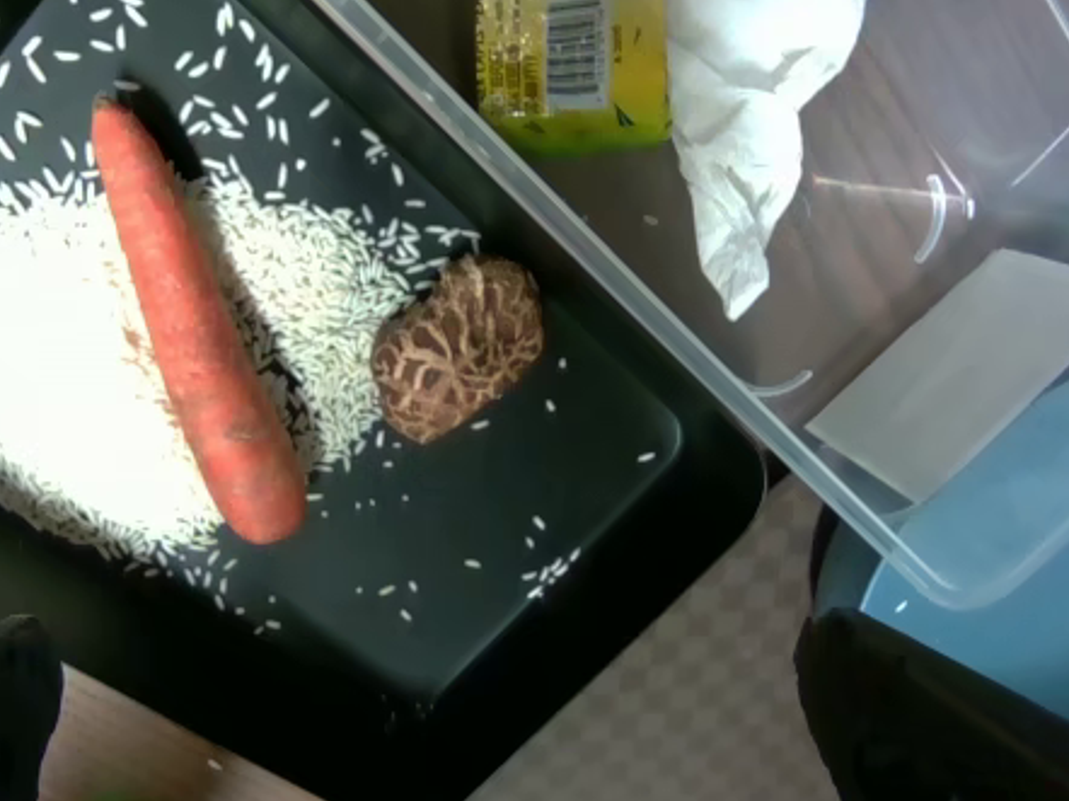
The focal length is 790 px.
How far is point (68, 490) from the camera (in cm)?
25.5
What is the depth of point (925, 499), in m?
0.238
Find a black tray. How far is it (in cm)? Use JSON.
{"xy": [380, 705], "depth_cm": 30.8}
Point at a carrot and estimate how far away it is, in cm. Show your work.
Pixel: (235, 434)
Edges: (94, 113), (281, 538)
Size in the image = √((281 − 94)² + (538 − 113)²) = 464 px
Actual size ≈ 13.2 cm
Distance from the camera = focal length × actual size ÷ size in the image = 790 × 13.2 ÷ 464 = 22.5 cm
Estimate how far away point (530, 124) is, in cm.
22.6
